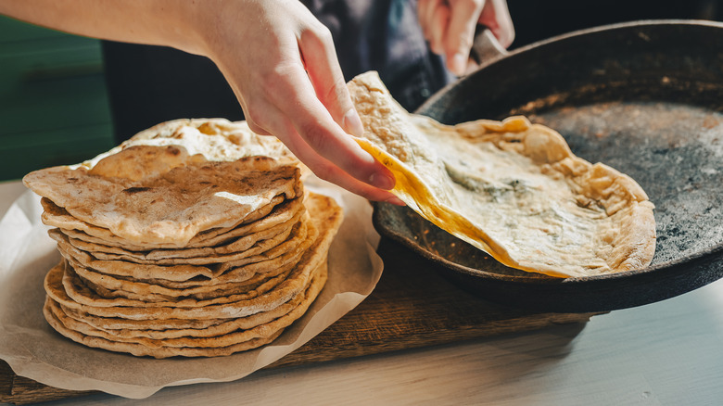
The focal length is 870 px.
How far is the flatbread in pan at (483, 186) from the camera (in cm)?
62.8
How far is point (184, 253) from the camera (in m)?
0.563
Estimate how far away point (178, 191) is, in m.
0.556
